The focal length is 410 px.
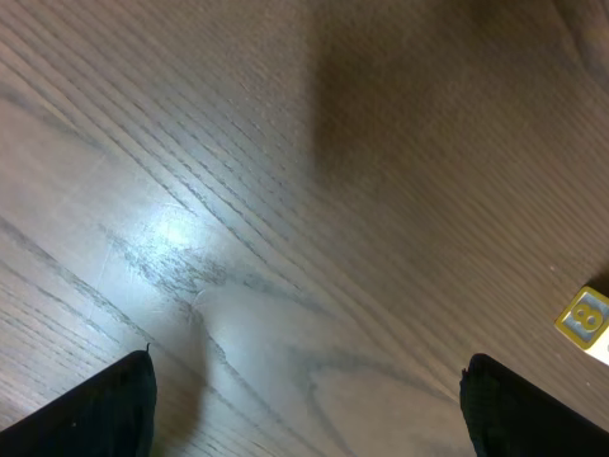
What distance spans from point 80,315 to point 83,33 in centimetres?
14.6

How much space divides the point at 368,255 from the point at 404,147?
60 mm

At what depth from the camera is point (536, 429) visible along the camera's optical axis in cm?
6.6

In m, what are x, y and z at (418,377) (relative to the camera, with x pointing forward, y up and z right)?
(0.247, -0.090, 0.069)

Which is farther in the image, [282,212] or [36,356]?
[36,356]

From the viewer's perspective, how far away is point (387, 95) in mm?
202

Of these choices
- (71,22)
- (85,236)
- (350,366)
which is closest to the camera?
(71,22)

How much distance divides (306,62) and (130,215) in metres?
0.118

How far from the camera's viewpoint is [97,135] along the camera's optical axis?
0.665 feet

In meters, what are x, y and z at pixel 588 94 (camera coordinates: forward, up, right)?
(0.204, 0.068, 0.143)

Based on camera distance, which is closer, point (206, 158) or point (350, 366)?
point (206, 158)

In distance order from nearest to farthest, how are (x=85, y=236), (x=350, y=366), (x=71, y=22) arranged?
1. (x=71, y=22)
2. (x=85, y=236)
3. (x=350, y=366)

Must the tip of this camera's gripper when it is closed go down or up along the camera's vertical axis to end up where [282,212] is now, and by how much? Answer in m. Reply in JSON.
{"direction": "up", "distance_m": 0.042}

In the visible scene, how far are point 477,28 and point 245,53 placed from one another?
0.365ft

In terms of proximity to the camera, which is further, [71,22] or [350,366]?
[350,366]

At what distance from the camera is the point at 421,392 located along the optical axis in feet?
0.822

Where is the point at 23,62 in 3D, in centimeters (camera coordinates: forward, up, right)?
(19.3, 7.8, -13.2)

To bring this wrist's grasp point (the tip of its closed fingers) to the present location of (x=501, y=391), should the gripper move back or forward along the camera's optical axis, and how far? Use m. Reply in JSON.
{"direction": "back", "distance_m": 0.019}

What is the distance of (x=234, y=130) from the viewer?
0.204 m

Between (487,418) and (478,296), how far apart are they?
0.163 metres

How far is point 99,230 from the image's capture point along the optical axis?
21.6 centimetres

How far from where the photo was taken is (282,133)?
0.205 meters

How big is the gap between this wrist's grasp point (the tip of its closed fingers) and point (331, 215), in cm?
12.9

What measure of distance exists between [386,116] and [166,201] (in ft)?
0.391

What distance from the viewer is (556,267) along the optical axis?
0.229 meters

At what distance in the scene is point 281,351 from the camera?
0.239 m

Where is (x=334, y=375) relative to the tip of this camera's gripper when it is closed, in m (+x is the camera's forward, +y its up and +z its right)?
(0.150, -0.054, 0.017)
